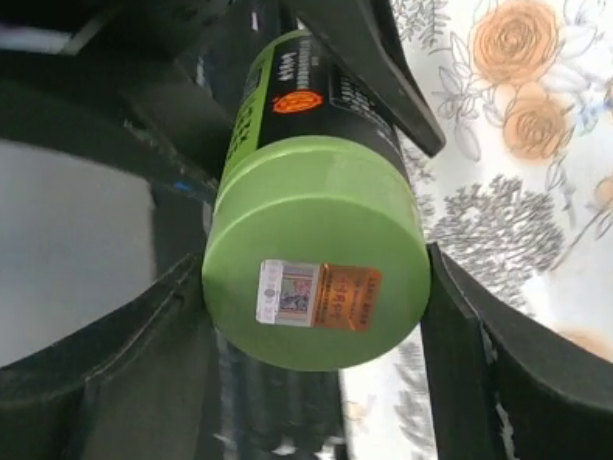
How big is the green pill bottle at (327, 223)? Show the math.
True size ≈ 7.5 cm
Edge pixels: (292, 369), (361, 88)
Size in pixels = √((361 − 292)² + (369 − 88)²) = 289 px
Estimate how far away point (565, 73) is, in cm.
25.8
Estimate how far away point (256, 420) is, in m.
0.330
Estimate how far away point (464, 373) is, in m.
0.101
